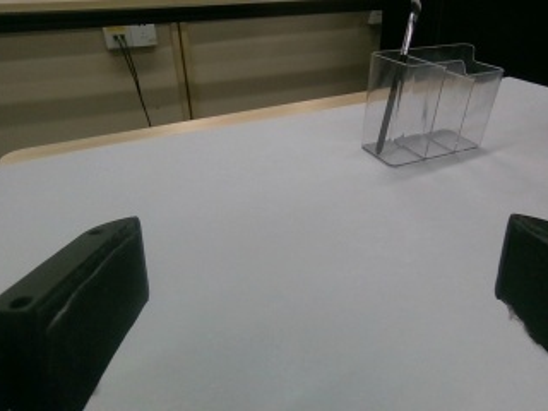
* **range delta point (500, 112) minus point (456, 180):** 155 millimetres
* **depth reading for point (372, 168):** 372 millimetres
* **depth of point (218, 148):** 416 millimetres
* **point (105, 295)-to-point (362, 115) depth gap:** 423 millimetres
* **Euclidean distance point (103, 100) to point (362, 115):** 1178 millimetres
* **point (103, 100) depth estimate:** 1374 millimetres
* **point (456, 180)–point (500, 112) distance:** 235 millimetres
* **3D distance between point (372, 168) and point (218, 148):** 169 millimetres
